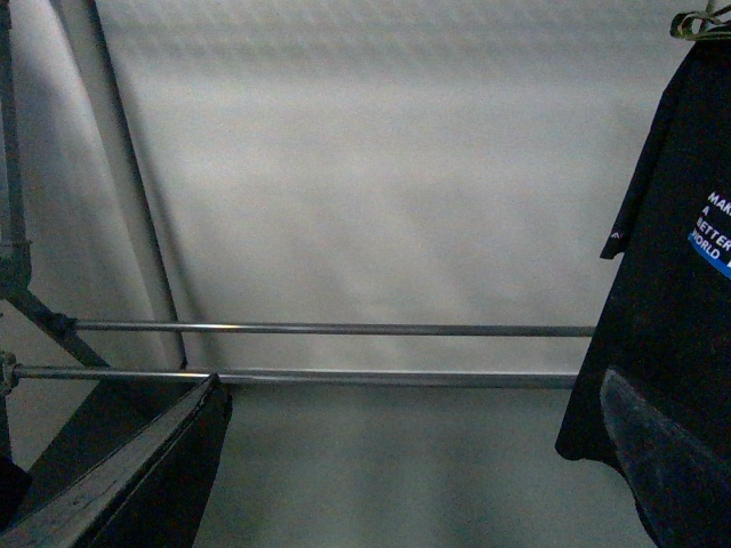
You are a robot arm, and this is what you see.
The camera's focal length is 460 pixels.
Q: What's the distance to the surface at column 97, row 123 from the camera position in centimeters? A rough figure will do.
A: ~109 centimeters
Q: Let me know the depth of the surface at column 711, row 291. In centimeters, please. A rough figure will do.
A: ~62 centimeters
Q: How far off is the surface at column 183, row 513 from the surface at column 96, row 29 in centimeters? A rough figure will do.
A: ~131 centimeters
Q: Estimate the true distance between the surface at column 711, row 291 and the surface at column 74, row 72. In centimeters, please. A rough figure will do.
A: ~131 centimeters
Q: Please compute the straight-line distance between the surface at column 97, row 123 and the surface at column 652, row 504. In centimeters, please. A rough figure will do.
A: ~129 centimeters
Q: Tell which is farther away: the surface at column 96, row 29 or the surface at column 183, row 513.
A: the surface at column 96, row 29
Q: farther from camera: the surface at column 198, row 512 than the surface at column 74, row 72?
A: no
